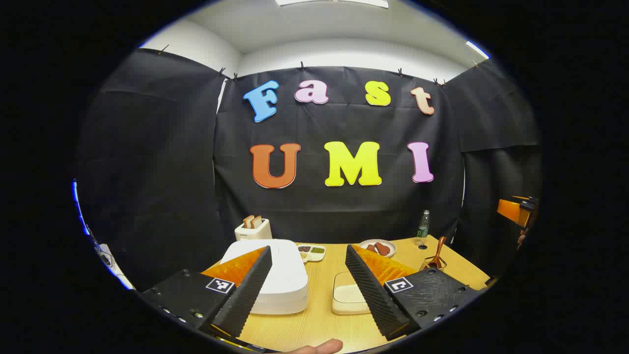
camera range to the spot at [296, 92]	90.2 centimeters
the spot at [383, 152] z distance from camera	87.6 centimeters
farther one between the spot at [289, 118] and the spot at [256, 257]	The spot at [289, 118]
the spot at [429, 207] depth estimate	79.6 centimeters
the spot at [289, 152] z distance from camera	90.9 centimeters
